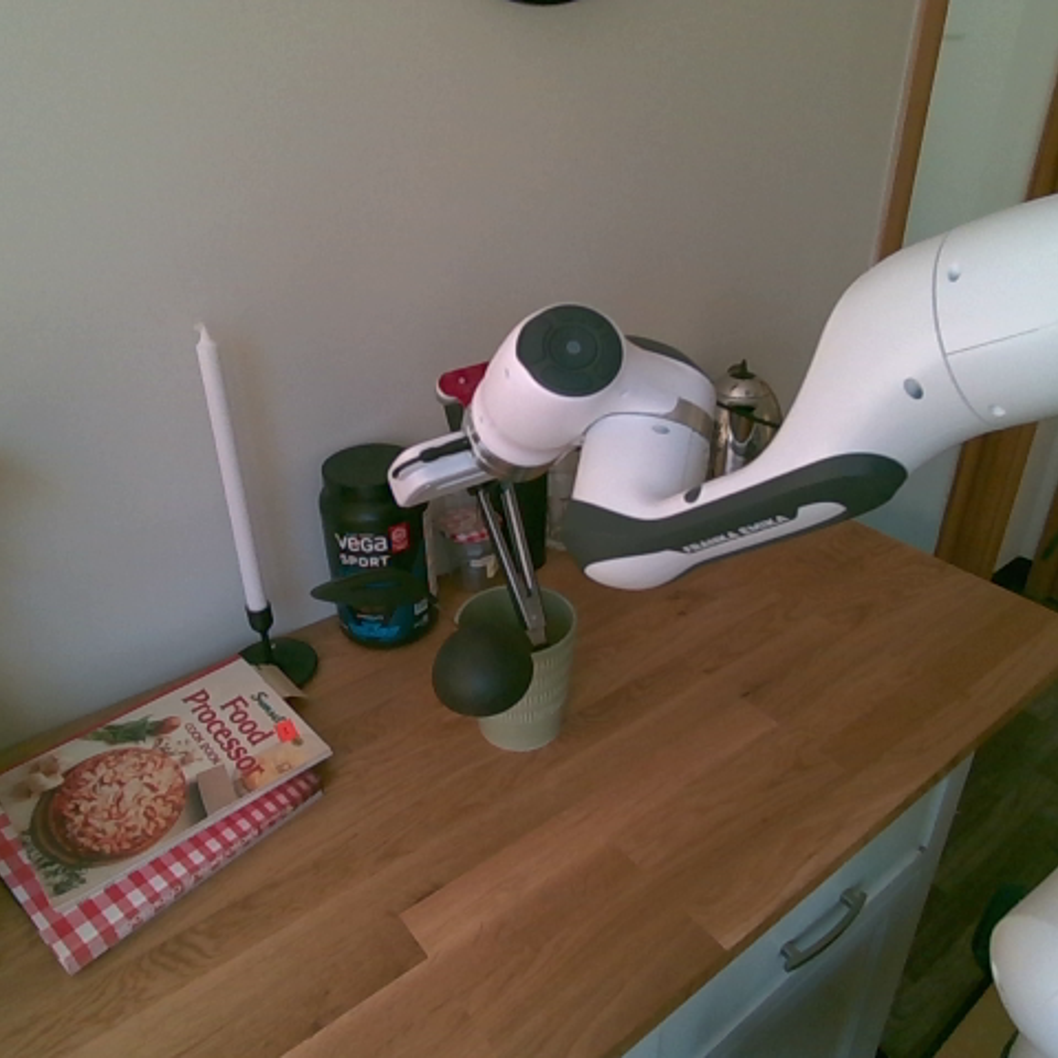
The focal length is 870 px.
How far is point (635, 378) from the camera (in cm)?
60.3
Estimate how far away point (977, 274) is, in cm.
42.6
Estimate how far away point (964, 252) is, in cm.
43.6
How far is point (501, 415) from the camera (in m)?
0.623
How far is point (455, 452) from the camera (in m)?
0.718
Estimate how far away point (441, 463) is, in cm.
72.9
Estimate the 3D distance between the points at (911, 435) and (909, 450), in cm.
1.2
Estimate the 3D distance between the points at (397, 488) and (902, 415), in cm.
42.8
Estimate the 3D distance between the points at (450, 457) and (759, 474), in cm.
29.1
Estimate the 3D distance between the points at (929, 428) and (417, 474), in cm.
40.0
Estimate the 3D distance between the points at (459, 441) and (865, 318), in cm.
34.6
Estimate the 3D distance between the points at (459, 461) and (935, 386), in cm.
39.0
